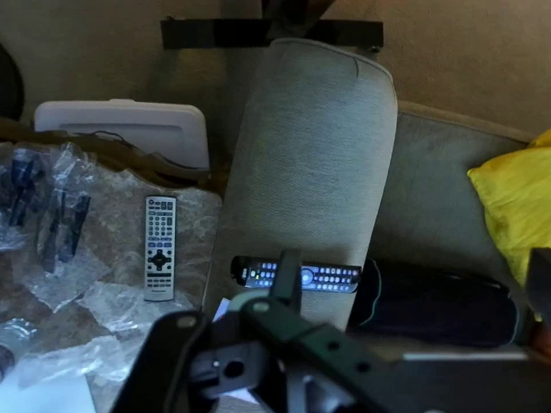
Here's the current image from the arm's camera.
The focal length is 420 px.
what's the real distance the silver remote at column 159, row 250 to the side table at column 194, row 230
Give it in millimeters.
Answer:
About 70 millimeters.
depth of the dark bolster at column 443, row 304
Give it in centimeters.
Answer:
About 92.5 centimeters.
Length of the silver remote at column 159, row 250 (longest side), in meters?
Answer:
About 0.193 meters.
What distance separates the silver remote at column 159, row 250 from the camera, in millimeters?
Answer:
About 761 millimeters.
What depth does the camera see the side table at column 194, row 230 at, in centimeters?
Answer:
About 79.0 centimeters.
